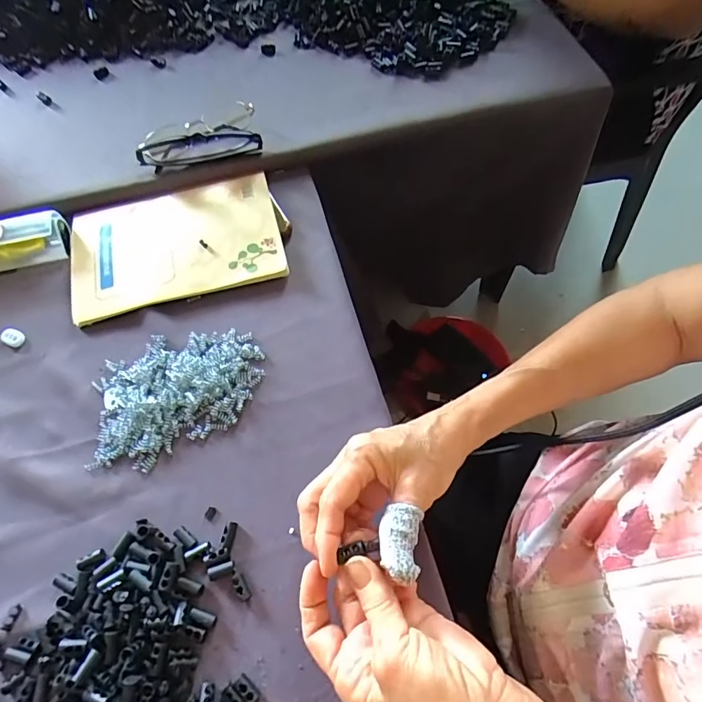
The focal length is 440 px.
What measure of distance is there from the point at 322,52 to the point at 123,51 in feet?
0.88

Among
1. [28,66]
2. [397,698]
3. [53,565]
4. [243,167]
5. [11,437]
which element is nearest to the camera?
[397,698]

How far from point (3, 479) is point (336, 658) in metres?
0.30

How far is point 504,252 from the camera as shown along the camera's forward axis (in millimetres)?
712

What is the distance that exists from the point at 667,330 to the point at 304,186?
1.218ft

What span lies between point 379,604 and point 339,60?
611 mm

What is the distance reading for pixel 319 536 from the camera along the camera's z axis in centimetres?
26.3

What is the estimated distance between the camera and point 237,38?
59.2 centimetres

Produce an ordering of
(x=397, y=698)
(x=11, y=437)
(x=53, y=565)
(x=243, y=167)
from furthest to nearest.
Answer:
1. (x=243, y=167)
2. (x=11, y=437)
3. (x=53, y=565)
4. (x=397, y=698)

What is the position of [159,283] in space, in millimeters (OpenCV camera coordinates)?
(-185, -65, 426)

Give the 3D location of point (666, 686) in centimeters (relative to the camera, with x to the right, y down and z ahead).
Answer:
(17.4, 18.5, 24.3)

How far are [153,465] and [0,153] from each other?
445mm

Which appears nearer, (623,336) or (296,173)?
(623,336)

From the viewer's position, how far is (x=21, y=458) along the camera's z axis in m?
0.36

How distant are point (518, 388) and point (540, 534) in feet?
0.40

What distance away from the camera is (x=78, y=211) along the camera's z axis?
479 mm

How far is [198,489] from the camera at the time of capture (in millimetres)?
348

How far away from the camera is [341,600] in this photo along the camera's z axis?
0.27 metres

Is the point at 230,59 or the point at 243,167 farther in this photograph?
the point at 230,59

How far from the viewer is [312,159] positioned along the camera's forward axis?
0.50 m

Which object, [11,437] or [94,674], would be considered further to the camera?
[11,437]

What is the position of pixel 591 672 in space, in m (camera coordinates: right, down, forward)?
(0.158, 0.210, 0.289)

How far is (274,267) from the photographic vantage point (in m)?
0.43
